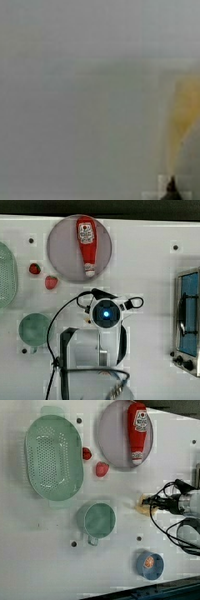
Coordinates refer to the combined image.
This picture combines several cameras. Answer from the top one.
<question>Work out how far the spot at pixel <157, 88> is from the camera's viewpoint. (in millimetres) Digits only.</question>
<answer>193</answer>
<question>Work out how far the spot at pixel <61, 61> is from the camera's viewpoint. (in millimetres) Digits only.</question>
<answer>193</answer>
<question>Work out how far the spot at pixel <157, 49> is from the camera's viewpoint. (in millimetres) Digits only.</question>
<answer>193</answer>
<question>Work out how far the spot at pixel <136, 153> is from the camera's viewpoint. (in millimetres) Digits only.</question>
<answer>192</answer>
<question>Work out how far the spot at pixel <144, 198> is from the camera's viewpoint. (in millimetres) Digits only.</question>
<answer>192</answer>
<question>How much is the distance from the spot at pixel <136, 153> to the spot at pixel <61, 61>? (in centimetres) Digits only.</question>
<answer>3.6</answer>
